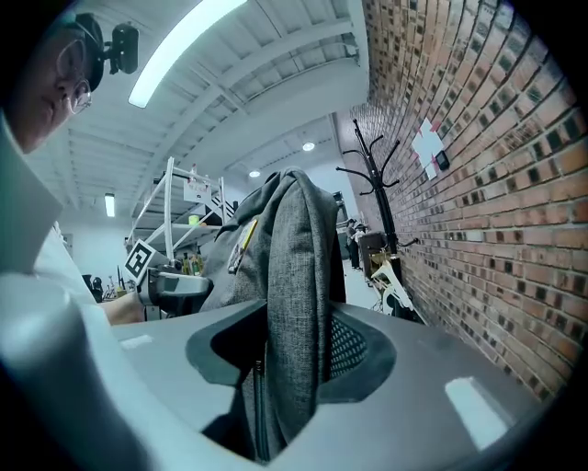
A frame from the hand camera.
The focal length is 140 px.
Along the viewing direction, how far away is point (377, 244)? ~7.9 feet
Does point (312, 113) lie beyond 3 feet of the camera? Yes
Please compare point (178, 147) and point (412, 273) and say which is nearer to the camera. Point (412, 273)
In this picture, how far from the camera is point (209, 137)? ~5.2 feet
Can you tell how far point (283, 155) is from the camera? ~21.5 feet
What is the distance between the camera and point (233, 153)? ~5.6 feet
